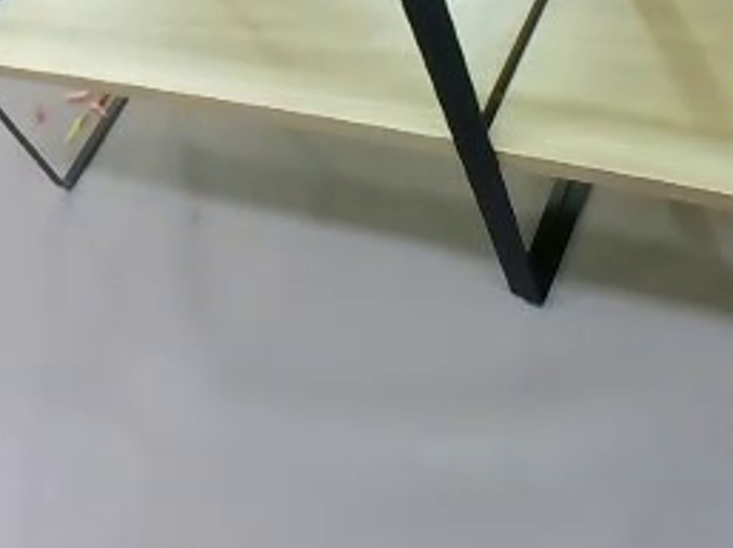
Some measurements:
point 506,498 camera distance: 584 mm
point 506,498 → point 47,506 length: 322 mm
point 591,383 camera depth: 603 mm
point 566,392 camera range: 606 mm
straight-line distance point 591,383 to point 346,329: 167 mm
Euclidean distance point 355,460 to point 566,392: 136 mm
